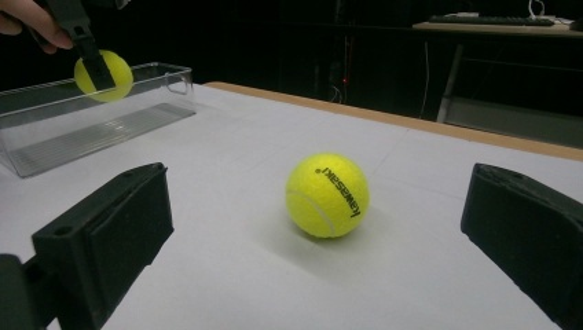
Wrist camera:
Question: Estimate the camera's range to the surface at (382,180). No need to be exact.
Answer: roughly 31 centimetres

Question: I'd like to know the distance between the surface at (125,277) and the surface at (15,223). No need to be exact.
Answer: roughly 28 centimetres

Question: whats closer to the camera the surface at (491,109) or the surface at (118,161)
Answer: the surface at (118,161)

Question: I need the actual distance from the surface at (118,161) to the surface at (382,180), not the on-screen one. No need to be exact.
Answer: roughly 31 centimetres

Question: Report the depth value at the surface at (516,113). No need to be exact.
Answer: roughly 137 centimetres

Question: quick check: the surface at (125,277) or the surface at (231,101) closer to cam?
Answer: the surface at (125,277)

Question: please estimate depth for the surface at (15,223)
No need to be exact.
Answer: roughly 26 centimetres

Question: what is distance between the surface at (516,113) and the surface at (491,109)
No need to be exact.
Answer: roughly 10 centimetres

